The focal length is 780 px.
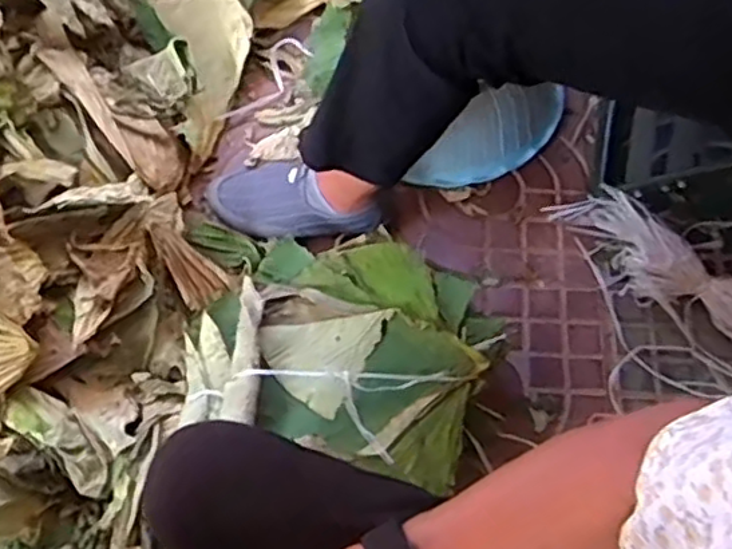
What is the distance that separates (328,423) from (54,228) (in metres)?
0.451

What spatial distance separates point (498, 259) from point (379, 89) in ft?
1.198

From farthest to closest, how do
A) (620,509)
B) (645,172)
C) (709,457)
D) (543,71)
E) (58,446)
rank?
(645,172) > (58,446) > (543,71) > (620,509) > (709,457)

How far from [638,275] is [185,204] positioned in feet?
2.094

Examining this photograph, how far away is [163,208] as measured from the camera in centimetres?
107.8

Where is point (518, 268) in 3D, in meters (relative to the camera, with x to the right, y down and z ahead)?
(0.204, -0.008, 1.048)

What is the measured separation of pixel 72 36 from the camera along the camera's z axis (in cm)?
113.9

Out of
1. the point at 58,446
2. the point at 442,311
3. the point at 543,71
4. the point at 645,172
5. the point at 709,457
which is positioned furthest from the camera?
the point at 645,172

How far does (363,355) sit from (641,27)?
0.452 metres

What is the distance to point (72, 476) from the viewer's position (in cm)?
84.6

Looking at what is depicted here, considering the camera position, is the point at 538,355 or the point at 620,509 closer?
the point at 620,509

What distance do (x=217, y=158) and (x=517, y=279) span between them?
1.601 ft

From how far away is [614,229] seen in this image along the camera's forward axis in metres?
1.044

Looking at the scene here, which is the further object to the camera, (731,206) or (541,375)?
(731,206)

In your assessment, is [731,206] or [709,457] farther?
[731,206]

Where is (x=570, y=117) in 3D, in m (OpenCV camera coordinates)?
(0.306, -0.235, 1.174)

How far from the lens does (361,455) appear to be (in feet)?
2.779

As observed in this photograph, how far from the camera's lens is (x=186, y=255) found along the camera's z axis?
100.9 cm

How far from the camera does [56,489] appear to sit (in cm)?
85.4

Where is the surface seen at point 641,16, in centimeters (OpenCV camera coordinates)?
(25.3, -23.6, 72.2)

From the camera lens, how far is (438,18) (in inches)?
26.86

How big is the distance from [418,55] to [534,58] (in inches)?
4.33

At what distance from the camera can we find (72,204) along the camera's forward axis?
3.244 ft
